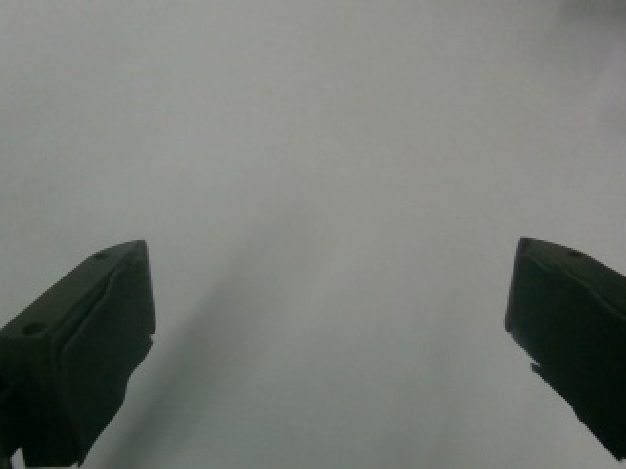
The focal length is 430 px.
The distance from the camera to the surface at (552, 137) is 232 mm.
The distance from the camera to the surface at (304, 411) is 144 mm.
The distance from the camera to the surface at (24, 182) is 145 mm.
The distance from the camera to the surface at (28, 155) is 149 mm.
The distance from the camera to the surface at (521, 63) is 250 mm.
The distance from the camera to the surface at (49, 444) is 62 mm.
